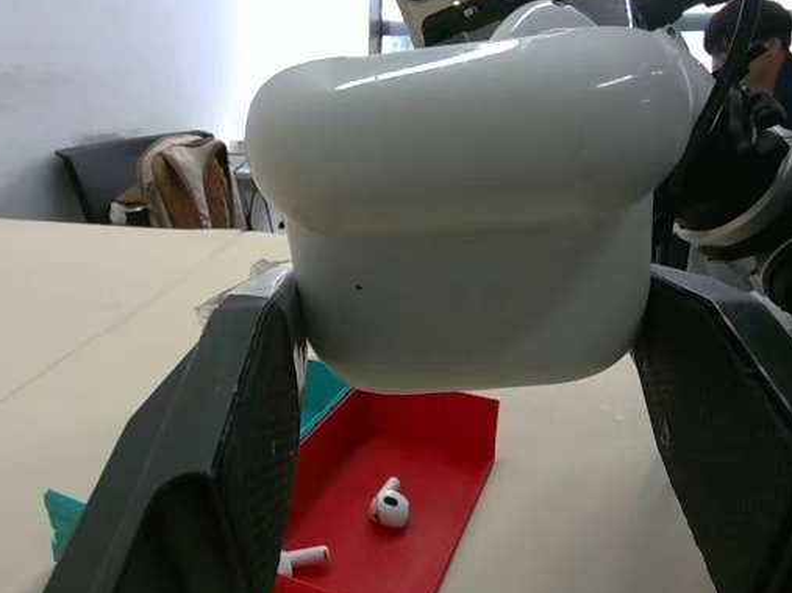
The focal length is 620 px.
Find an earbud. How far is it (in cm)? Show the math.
Position in the image: (391, 509)
Endpoints: (388, 479), (388, 528)
Apparent span = 528 - 479 = 49 px
Real span ≈ 2.1 cm
Distance = focal length · real span / apparent span = 620 · 2.1 / 49 = 26.6 cm
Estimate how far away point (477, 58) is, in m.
0.074
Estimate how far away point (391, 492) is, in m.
0.281
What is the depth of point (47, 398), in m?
0.396
